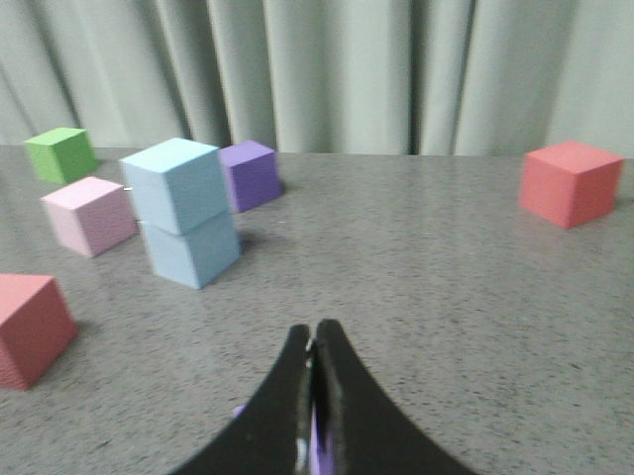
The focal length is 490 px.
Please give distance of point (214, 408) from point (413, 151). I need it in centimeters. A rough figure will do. 47
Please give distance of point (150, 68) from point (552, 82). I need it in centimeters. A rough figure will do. 56
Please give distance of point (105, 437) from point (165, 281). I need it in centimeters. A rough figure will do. 17
